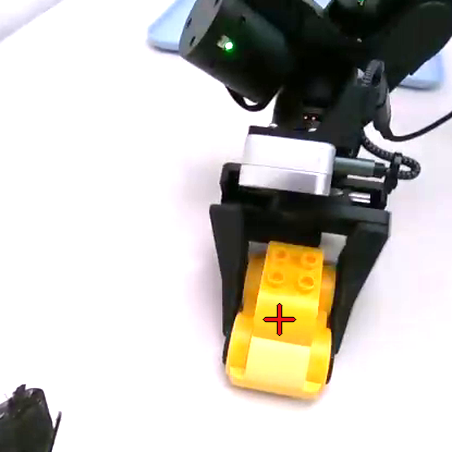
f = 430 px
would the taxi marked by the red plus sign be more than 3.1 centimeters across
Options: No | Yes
Yes
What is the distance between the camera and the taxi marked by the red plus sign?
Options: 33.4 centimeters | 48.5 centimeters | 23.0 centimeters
23.0 centimeters
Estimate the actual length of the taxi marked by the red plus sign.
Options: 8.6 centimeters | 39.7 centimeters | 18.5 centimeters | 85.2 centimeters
8.6 centimeters
